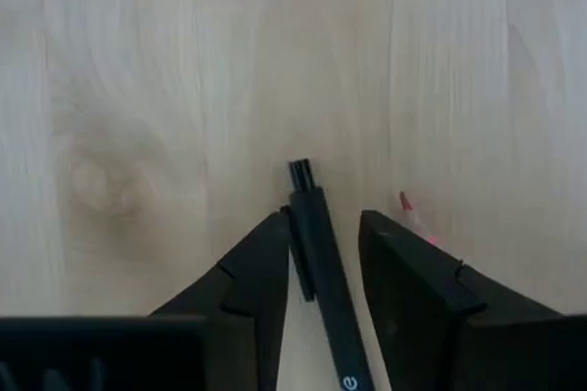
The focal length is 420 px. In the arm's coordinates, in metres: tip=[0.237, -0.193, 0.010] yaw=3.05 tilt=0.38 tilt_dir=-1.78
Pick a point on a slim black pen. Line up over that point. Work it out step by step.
Slim black pen: at (320, 268)
Going straight down, the gripper lands at: (314, 228)
Gap right in the image ≈ 0.002 m
Gap up in the image ≈ -0.012 m
Image right, in the arm's axes = (cos(yaw), sin(yaw)) = (cos(3.05), sin(3.05)) = (-0.996, 0.091)
Image up, in the arm's axes = (-sin(yaw), cos(yaw)) = (-0.091, -0.996)
Move = gap right × image right + gap up × image up = 0.002 × (-0.996, 0.091) + (-0.012) × (-0.091, -0.996) = (-0.001, 0.012) m
Goal = tip + move = (0.237, -0.193) + (-0.001, 0.012) = (0.236, -0.181) m
Distance to move = √((-0.001)² + 0.012²) = 0.012 m
Lined up already (within 0.02 m)? 0.012 < 0.02, so yes
